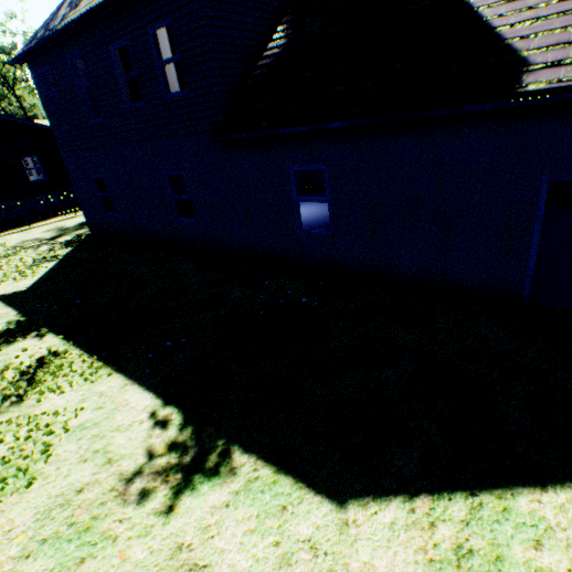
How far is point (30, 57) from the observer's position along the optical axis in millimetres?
13045

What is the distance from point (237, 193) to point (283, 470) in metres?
7.35

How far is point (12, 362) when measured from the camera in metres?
6.80

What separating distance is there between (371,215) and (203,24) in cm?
581

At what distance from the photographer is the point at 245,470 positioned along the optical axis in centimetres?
401

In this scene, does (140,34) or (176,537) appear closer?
(176,537)

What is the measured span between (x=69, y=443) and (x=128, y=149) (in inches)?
394

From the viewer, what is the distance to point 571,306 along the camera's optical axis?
19.7 ft

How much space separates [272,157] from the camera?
8368 millimetres

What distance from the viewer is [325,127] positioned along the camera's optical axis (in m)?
6.77

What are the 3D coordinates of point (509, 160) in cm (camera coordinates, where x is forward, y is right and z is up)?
(552, 357, 200)

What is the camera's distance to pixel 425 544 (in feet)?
10.1

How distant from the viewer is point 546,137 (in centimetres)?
513

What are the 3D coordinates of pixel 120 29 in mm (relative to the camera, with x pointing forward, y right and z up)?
(9747, -4513, 7063)

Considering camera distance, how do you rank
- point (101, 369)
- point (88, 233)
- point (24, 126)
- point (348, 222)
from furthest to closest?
point (24, 126)
point (88, 233)
point (348, 222)
point (101, 369)

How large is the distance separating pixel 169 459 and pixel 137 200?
1076 centimetres

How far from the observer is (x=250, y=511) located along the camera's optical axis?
11.7 ft

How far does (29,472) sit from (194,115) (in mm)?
8447

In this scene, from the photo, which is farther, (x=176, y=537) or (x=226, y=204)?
(x=226, y=204)

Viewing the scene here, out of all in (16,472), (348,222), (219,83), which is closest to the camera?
(16,472)

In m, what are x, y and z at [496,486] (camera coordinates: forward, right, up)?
(3.44, 2.08, -1.97)

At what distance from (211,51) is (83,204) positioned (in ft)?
34.7

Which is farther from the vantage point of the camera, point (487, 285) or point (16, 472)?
point (487, 285)
